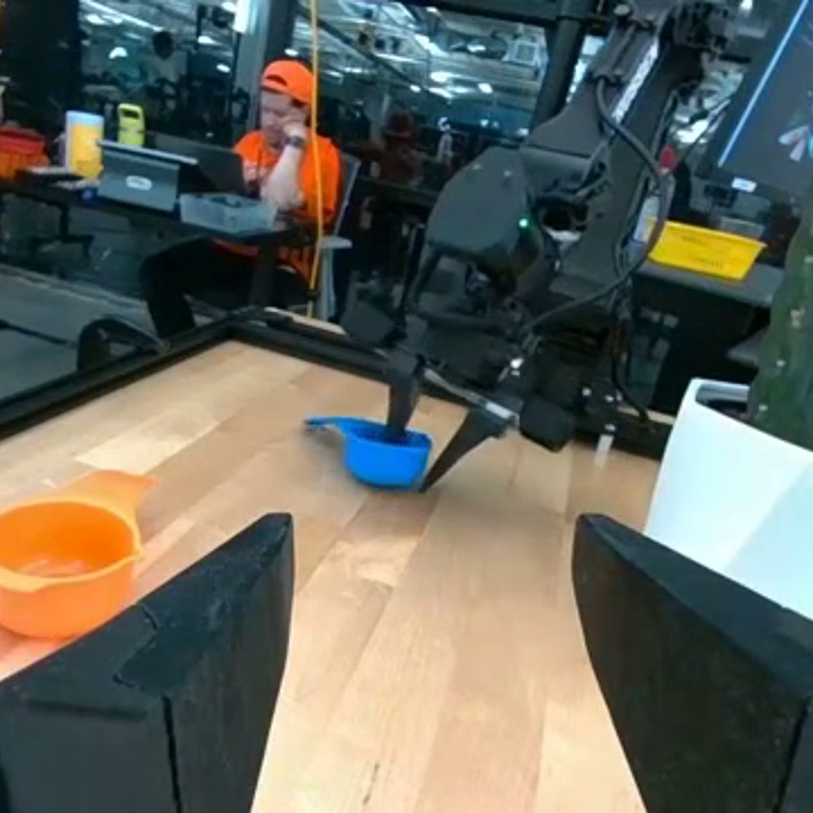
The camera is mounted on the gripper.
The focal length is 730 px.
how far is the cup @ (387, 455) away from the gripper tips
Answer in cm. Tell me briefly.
approx 42.5 cm

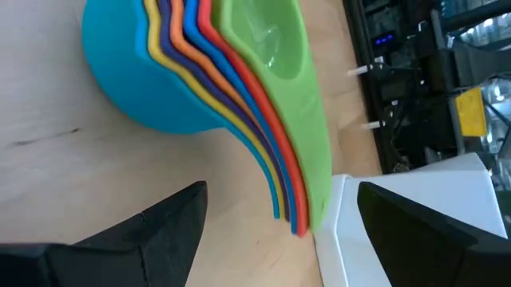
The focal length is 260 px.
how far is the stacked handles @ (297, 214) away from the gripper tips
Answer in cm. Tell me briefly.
approx 2.1 cm

